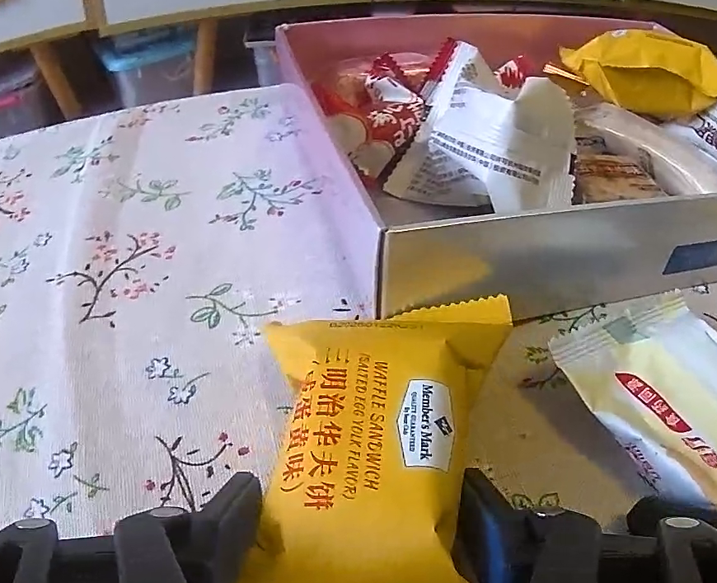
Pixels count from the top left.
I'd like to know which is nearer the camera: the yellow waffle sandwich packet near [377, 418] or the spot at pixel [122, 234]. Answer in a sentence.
For the yellow waffle sandwich packet near [377, 418] versus the spot at pixel [122, 234], closer to the camera is the yellow waffle sandwich packet near [377, 418].
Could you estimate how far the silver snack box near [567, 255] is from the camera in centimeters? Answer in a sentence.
The scene depth at the silver snack box near [567, 255] is 18.9cm.
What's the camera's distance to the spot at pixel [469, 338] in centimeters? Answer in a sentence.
The spot at pixel [469, 338] is at a depth of 15.1cm.
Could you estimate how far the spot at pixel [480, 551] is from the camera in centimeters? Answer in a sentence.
In this image, the depth of the spot at pixel [480, 551] is roughly 10.5cm.
